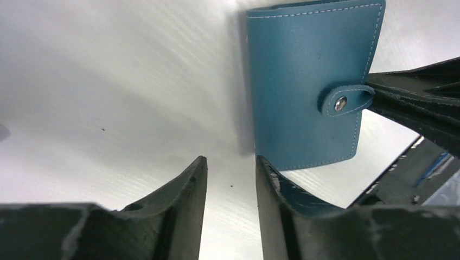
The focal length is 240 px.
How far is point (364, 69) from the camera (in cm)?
13.4
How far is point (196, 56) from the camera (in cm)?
13.6
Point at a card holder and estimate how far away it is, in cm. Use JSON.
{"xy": [313, 38], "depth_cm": 12.0}
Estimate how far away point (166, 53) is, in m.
0.13
